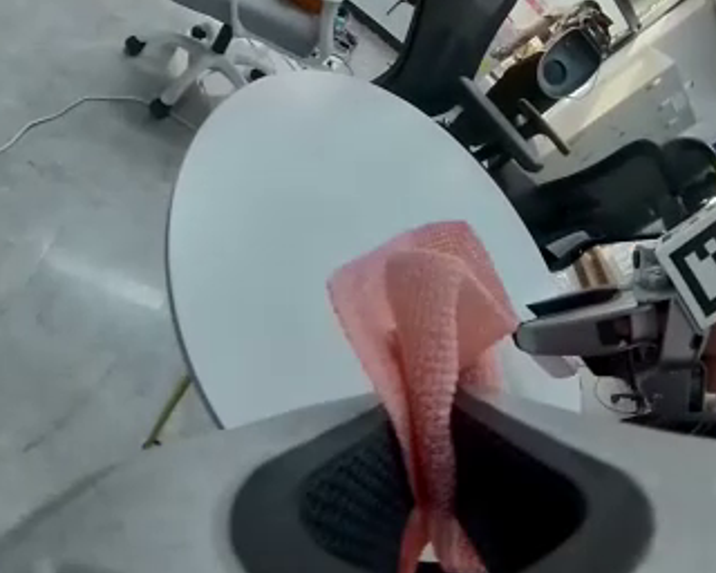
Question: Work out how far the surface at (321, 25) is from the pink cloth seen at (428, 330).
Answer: Approx. 101.1 centimeters.

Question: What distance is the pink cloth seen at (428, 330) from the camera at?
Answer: Approx. 9.5 centimeters.

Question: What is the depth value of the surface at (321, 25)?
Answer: Approx. 78.3 centimeters.

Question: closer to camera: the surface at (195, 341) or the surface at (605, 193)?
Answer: The surface at (195, 341).

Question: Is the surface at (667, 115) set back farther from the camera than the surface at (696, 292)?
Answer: Yes.

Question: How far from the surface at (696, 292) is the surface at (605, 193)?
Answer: Approx. 98.6 centimeters.

